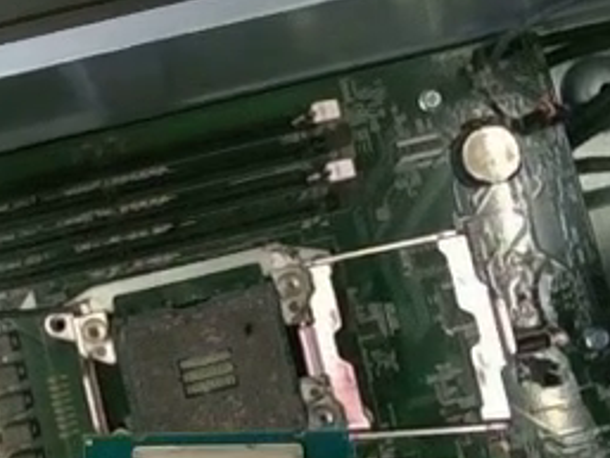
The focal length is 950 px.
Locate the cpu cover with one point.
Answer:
(416, 333)

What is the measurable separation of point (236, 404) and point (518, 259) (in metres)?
0.111

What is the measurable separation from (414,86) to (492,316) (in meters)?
0.092

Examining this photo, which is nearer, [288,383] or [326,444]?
[326,444]

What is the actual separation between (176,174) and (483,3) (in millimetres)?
116

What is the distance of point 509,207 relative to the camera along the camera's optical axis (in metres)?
0.345

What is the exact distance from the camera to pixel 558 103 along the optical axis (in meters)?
0.334

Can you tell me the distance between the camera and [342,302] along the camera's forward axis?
336mm

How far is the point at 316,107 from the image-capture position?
1.051 feet

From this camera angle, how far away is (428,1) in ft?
0.869

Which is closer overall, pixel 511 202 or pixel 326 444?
pixel 326 444

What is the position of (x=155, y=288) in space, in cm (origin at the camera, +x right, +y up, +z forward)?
(-5.2, -2.1, 32.5)

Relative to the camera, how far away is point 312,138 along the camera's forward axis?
1.077ft

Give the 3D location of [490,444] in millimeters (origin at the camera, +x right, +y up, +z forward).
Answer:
(62, -74, 341)

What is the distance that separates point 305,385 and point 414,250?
61 mm

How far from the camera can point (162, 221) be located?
327 mm

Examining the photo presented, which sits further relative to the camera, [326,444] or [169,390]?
[169,390]

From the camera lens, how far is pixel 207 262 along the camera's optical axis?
0.328 metres
